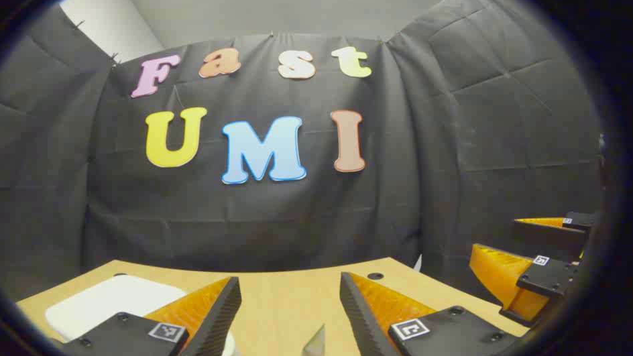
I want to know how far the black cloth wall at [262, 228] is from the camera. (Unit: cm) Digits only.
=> 90.1
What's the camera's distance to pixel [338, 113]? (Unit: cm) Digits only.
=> 101.0
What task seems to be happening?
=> A gripper with open jaws seems to be getting ready to handle something on a tabletop.
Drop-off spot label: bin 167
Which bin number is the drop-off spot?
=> Bin 167
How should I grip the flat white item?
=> Gently, by its edge
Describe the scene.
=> A gripper with orange and black fingers reaches over a light wooden table with a flat white item on the left. Behind it hangs a dark cloth with colorful letters spelling "Fast UMI". Another orange and black device is visible at the right.
